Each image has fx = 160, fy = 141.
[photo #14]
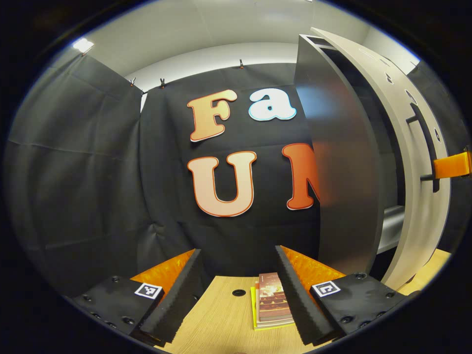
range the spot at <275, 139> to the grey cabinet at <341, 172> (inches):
16.6
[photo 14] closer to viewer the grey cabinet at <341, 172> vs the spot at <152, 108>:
grey cabinet at <341, 172>
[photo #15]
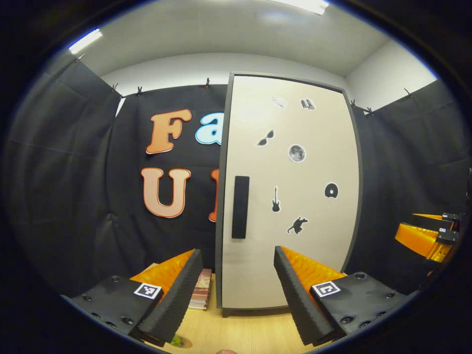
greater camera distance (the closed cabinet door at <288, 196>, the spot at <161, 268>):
closed cabinet door at <288, 196>
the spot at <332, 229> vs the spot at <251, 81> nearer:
spot at <332, 229>
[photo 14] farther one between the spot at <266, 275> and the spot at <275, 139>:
spot at <275, 139>
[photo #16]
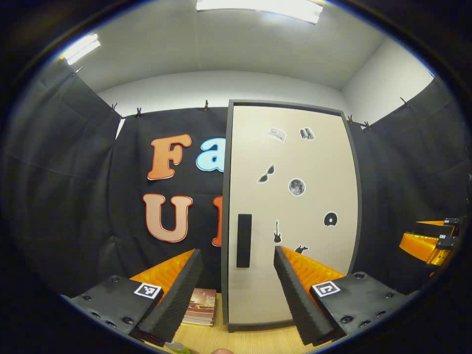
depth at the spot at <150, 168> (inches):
34.8
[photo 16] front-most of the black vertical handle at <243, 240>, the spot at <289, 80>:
black vertical handle at <243, 240>
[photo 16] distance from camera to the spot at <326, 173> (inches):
15.1
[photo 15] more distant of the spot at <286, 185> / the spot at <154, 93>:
spot at <154, 93>
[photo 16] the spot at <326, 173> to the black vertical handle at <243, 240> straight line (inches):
11.7
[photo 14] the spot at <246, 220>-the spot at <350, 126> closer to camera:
spot at <350, 126>
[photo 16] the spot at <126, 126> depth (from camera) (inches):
35.7
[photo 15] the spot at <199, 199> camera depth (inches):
33.0
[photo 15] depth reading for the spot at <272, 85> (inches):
15.2
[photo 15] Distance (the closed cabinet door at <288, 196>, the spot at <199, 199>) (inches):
23.4
